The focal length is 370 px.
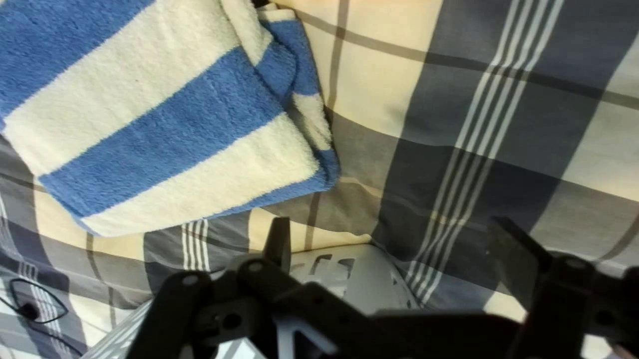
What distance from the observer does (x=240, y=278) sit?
10.9cm

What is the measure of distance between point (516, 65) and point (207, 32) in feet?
0.88

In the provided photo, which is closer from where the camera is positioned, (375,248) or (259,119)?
(259,119)

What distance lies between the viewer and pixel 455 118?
34.4 centimetres

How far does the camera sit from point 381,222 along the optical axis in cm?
42.5

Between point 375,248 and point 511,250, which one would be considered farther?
point 375,248

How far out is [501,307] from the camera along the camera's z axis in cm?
43.2

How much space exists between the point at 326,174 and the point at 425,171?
0.334ft

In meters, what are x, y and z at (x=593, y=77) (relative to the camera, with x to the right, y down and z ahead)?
(0.229, -0.089, 0.310)

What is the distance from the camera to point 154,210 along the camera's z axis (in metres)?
0.45

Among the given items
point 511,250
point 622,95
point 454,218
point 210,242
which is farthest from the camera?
point 210,242

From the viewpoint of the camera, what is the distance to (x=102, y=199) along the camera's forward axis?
17.47 inches

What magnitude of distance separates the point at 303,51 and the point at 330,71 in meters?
0.03

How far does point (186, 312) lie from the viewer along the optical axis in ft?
0.30

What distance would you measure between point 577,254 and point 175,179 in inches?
17.10

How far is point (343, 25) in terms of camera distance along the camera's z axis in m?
0.32

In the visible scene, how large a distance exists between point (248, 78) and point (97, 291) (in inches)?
20.05

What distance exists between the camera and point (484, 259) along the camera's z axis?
0.41 metres

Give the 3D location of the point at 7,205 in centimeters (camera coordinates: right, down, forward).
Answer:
(-46.2, 3.4, 53.7)

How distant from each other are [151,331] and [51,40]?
1.218 ft

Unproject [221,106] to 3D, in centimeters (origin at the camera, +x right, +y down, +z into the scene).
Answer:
(-9.5, -7.2, 34.6)

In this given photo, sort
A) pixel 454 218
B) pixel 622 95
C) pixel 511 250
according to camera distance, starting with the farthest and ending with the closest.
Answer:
1. pixel 454 218
2. pixel 622 95
3. pixel 511 250
